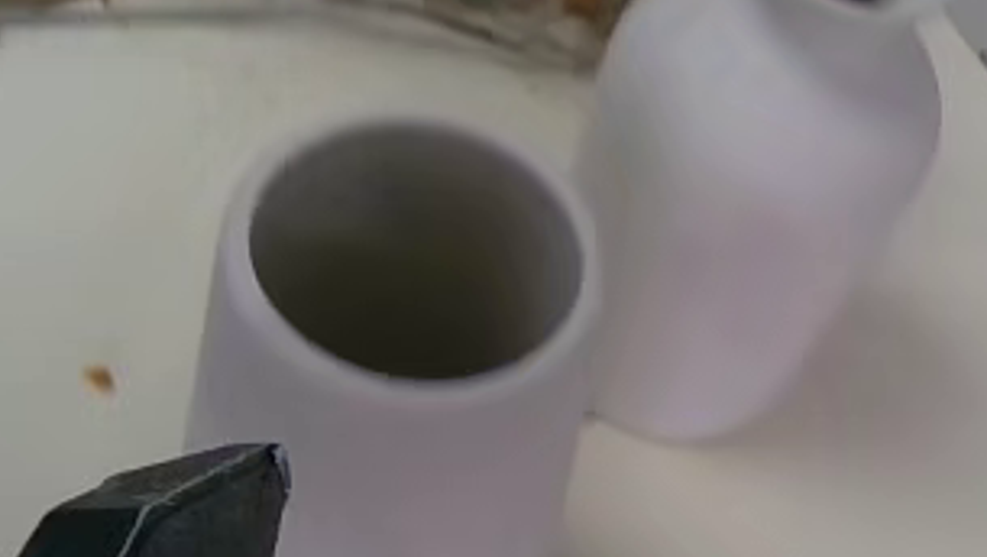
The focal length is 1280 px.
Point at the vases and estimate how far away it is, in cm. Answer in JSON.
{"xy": [399, 406], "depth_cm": 17.4}
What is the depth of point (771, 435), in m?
0.36
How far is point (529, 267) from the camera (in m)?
0.21
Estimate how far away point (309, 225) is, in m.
0.20
